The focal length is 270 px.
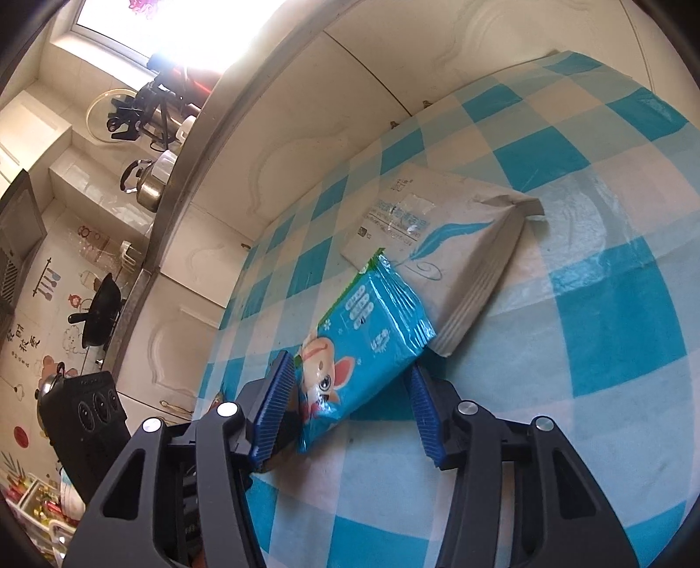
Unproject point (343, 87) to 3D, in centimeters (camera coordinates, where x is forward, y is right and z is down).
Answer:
(26.7, -1.0, -25.3)

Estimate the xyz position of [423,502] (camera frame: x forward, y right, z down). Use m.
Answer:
(0.087, 0.031, 0.092)

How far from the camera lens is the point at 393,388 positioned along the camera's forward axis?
0.13 meters

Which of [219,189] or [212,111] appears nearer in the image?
[212,111]

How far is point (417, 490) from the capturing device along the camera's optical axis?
0.09 m

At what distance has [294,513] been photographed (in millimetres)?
124

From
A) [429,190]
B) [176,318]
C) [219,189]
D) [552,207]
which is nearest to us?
[552,207]

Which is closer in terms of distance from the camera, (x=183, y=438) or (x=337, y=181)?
(x=183, y=438)

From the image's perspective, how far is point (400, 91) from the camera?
264mm

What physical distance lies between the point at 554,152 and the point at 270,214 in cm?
45.8

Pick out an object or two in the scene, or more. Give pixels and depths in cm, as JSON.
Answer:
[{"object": "white tissue pack", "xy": [442, 244], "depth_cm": 13.0}]

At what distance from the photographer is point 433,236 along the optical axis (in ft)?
0.46

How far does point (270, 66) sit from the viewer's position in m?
0.23

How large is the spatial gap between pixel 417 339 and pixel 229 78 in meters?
0.36

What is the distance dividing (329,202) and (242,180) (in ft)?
0.66

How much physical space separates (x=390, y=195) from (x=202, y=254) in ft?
1.91

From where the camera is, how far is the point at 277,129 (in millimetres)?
326

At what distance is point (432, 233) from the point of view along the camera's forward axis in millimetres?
142
